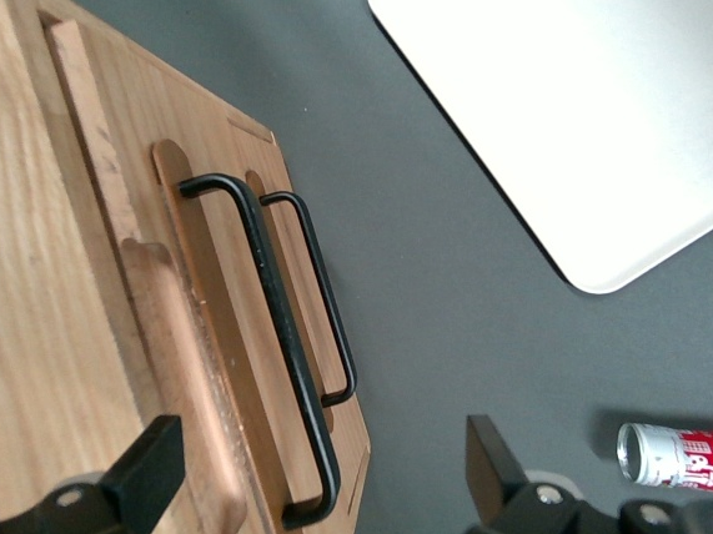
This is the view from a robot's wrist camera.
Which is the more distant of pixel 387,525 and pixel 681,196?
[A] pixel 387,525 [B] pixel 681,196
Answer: [A]
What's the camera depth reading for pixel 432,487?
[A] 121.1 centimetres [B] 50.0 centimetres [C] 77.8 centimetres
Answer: [B]
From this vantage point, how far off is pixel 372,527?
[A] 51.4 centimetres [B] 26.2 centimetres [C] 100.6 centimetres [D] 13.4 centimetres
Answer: [A]
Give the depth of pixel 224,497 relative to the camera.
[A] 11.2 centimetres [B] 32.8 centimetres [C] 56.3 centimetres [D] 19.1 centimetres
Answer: [D]
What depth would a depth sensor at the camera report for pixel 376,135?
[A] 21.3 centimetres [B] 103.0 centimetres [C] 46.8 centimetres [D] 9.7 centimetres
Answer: [C]
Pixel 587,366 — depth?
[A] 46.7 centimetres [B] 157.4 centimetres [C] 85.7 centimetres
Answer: [A]
